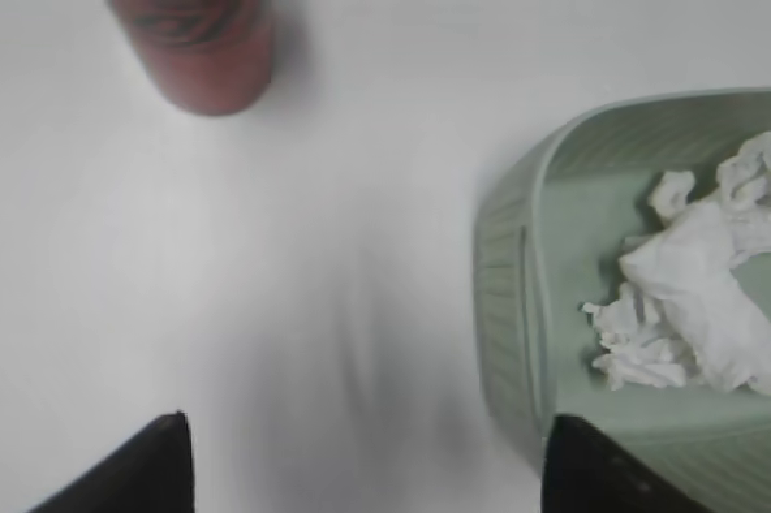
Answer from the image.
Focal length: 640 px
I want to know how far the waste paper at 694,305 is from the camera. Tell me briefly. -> Its depth is about 28.8 cm.
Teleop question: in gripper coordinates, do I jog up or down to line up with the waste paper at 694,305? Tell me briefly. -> You'd move down.
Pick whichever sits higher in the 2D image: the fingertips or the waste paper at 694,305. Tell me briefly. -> In the 2D image, the waste paper at 694,305 appears higher than the fingertips.
